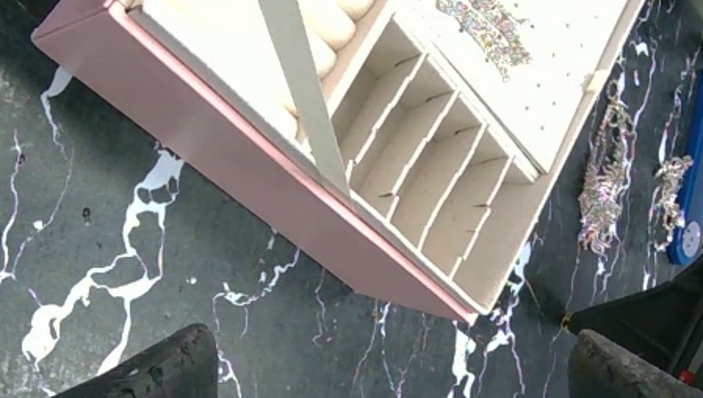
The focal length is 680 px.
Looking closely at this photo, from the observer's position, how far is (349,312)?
326 millimetres

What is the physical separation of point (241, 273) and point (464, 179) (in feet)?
0.333

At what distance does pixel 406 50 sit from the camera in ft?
0.789

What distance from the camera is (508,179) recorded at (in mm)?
281

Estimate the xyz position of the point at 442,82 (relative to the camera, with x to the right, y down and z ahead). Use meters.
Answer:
(0.033, -0.042, 0.248)

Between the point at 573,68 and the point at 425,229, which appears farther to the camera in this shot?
the point at 573,68

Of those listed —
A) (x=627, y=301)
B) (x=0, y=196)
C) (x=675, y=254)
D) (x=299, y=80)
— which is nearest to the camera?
(x=299, y=80)

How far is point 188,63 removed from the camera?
187 millimetres

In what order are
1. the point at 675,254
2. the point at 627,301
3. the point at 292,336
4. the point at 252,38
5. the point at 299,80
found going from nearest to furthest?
the point at 299,80
the point at 252,38
the point at 292,336
the point at 627,301
the point at 675,254

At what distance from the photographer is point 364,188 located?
0.824ft

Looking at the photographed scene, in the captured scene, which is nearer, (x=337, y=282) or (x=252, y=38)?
(x=252, y=38)

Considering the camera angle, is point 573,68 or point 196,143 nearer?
point 196,143

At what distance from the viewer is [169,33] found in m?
0.178

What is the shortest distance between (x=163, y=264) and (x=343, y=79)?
0.107m

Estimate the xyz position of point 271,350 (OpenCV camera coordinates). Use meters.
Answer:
(-0.035, 0.068, 0.301)

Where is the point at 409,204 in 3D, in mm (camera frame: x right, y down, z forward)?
(23, 2, 264)

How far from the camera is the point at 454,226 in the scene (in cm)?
26.9

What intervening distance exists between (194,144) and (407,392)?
0.183 meters

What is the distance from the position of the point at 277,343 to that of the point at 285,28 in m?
0.190

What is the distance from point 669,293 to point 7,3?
0.340 m

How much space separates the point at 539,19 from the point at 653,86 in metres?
0.246

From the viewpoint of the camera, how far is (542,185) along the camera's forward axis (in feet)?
0.915

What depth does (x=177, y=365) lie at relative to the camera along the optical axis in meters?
0.123
